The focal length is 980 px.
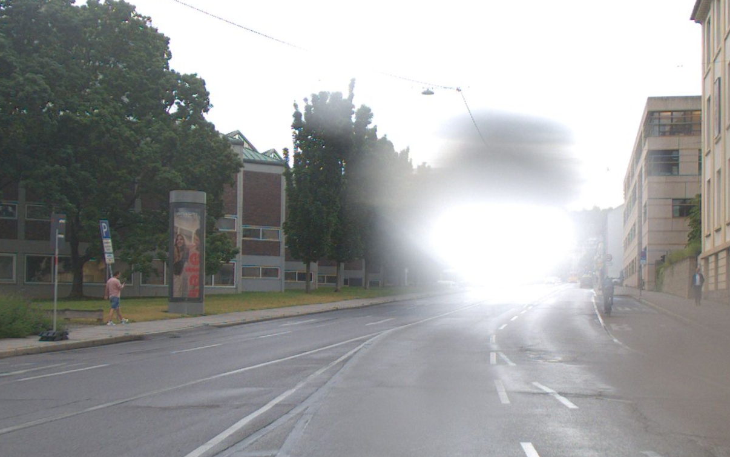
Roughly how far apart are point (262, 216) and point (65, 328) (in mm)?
47881

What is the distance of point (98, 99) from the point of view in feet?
167

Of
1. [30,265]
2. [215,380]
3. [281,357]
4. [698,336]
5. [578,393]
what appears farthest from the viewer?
[30,265]

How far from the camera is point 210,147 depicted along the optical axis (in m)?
55.3

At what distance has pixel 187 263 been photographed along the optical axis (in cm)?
3955

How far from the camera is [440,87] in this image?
122 ft

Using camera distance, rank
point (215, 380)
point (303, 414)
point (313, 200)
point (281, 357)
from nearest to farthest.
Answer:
point (303, 414), point (215, 380), point (281, 357), point (313, 200)

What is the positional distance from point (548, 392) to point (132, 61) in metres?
44.2

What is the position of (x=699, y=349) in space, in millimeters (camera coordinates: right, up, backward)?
(7236, -2482, -20845)

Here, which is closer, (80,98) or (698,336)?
(698,336)

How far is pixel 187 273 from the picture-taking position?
39.4 meters

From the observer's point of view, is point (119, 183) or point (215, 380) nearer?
point (215, 380)

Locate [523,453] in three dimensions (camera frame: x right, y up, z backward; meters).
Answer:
(1.40, -1.89, -8.52)

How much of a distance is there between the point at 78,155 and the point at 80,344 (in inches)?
1054

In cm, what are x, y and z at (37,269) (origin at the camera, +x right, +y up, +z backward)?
(-2210, -264, -6664)

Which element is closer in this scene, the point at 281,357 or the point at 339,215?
the point at 281,357

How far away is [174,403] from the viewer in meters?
12.6

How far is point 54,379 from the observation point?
16530mm

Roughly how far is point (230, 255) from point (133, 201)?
658 cm

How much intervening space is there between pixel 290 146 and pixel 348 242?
38.5 feet

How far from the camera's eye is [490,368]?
16.5 metres

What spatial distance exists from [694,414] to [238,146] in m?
58.0

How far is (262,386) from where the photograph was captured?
46.5 ft
